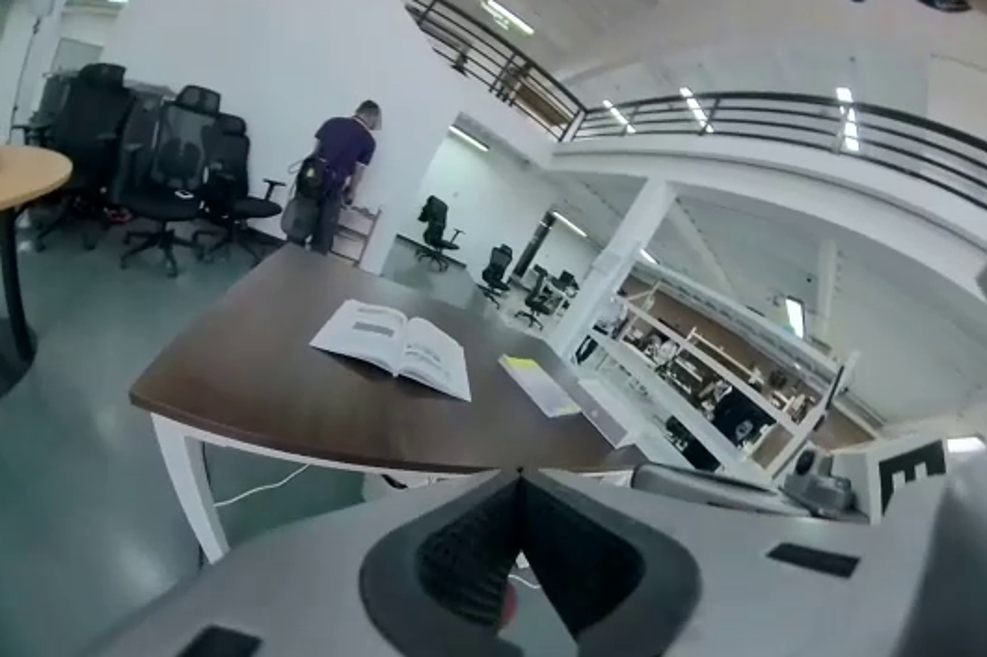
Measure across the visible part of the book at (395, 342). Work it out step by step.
Actual span: about 36.2 cm
Edges: (330, 319), (465, 367)
Apparent span = sqrt((465 - 330)^2 + (367 - 319)^2) = 143 px
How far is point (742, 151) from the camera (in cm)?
176.3
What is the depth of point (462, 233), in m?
5.236
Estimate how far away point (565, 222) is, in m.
5.679
